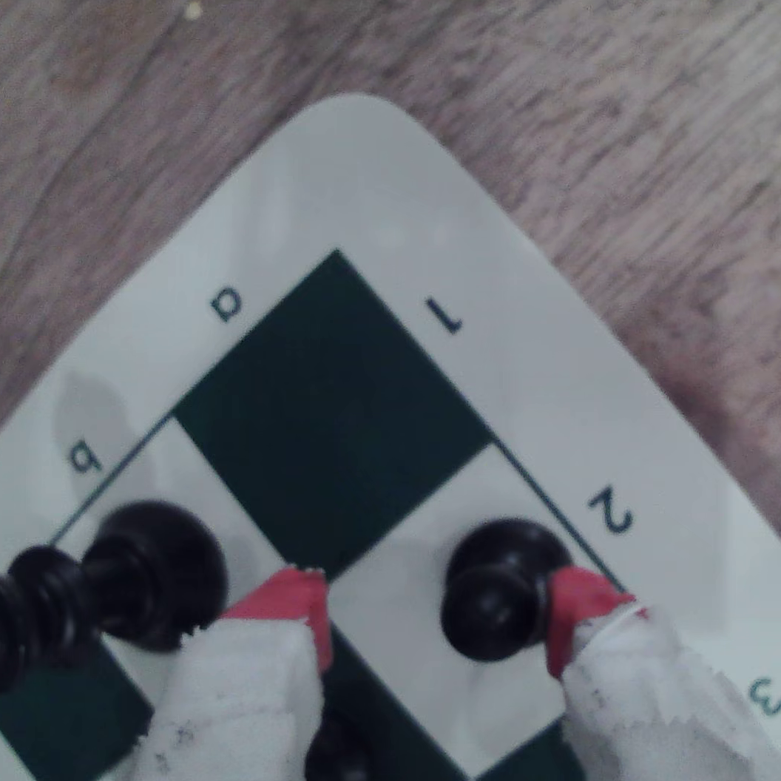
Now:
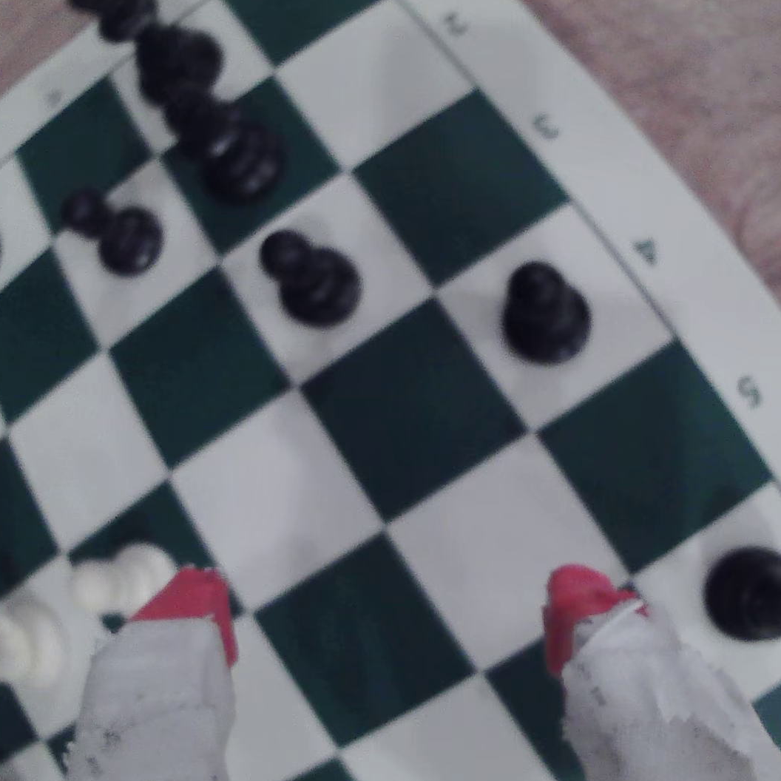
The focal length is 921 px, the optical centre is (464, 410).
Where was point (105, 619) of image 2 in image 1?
out of view
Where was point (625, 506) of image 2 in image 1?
out of view
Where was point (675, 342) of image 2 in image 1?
out of view
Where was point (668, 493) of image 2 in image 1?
out of view
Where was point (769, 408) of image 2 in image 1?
out of view
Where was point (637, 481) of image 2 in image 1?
out of view
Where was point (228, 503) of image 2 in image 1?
out of view
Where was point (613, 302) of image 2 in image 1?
out of view
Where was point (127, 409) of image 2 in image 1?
out of view
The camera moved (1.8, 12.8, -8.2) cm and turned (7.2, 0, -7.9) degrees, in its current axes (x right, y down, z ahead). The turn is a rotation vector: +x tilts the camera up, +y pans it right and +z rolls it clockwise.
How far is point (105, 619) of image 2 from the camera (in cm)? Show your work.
Same point in image 1: out of view, so can't triangulate
Depth by eye ≈ 19.8 cm
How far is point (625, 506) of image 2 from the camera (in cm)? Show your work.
Same point in image 1: out of view, so can't triangulate
Depth by eye ≈ 18.3 cm
